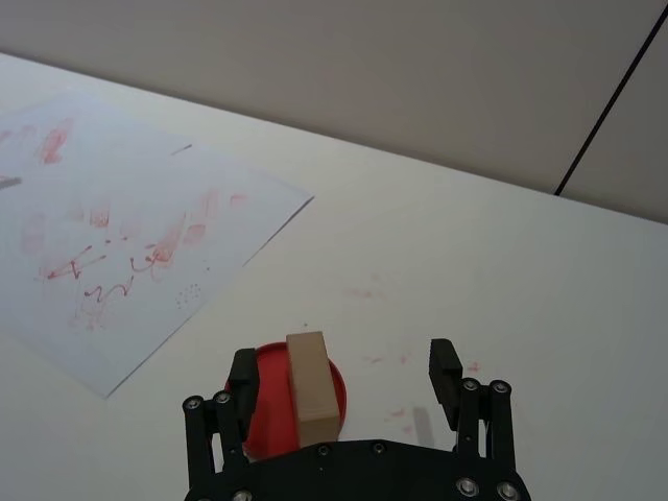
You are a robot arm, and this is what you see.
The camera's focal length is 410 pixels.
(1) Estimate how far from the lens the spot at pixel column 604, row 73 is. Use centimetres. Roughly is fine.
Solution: 31cm.
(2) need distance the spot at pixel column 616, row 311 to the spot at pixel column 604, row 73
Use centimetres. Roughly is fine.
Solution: 18cm.
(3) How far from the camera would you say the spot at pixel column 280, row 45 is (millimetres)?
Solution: 370mm.
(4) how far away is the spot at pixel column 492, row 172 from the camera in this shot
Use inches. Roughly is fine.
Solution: 16in.
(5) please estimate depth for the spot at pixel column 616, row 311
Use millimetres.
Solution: 297mm.
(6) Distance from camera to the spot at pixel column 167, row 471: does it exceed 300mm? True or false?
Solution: False.
